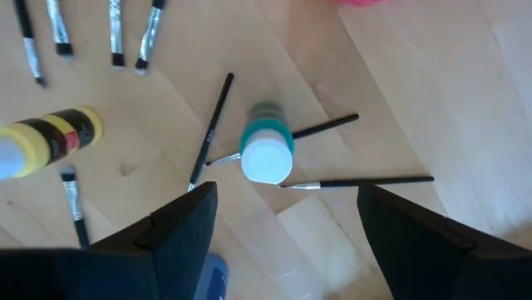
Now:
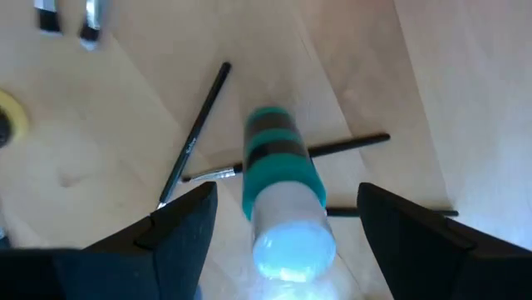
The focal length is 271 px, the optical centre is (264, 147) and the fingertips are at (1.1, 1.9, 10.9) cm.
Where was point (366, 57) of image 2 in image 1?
[329, 59]
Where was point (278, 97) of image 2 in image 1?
[270, 94]
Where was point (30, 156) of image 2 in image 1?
[101, 154]
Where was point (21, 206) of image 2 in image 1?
[92, 192]
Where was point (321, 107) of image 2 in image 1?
[301, 98]
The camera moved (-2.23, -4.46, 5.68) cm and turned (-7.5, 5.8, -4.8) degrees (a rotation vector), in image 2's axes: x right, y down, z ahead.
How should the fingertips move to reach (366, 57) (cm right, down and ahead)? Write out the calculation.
Match in image 1: (329, 59)
Lens distortion: small
Corrected for the turn = (329, 59) rotated by (7.5, -5.8, 4.8) degrees = (312, 25)
Disparity in x = 312 - 366 = -54 px
Pixels from centre = 312 - 264 = 48 px
Depth = (focal length * move right - pixels from centre * move ahead) / disparity = (271 * (-2.23) - 48 * 5.68) / (-54) = (-604.33 - 272.64) / (-54) = -876.97 / (-54) = 16.2 cm
Right of the camera ~ 6.2 cm
Down from the camera ~ -5.5 cm
From the fingertips = (right, down, depth) - fingertips = (6.2, -5.5, 16.2) - (1.1, 1.9, 10.9) = (5.1, -7.4, 5.3) cm
Between the fingers? no
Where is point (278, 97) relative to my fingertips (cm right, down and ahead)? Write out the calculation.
Match in image 1: (270, 94)
Lens distortion: small
Corrected for the turn = (270, 94) rotated by (7.5, -5.8, 4.8) degrees = (248, 55)
Disparity in y = 55 - 97 = -42 px
Pixels from centre = 55 - 147 = -92 px
Depth = (focal length * move down - pixels from centre * move ahead) / disparity = (271 * (-4.46) - (-92) * 5.68) / (-42) = (-1208.66 - (-522.56)) / (-42) = -686.1 / (-42) = 16.3 cm
Right of the camera = (x - centre x) * depth / focal length = (278 - 264) * 16.3 / 271 = 0.8 cm
Down from the camera = (y - centre y) * depth / focal length = (97 - 147) * 16.3 / 271 = -3.0 cm
From the fingertips = (right, down, depth) - fingertips = (0.8, -3.0, 16.3) - (1.1, 1.9, 10.9) = (-0.3, -4.9, 5.4) cm
Between the fingers? no
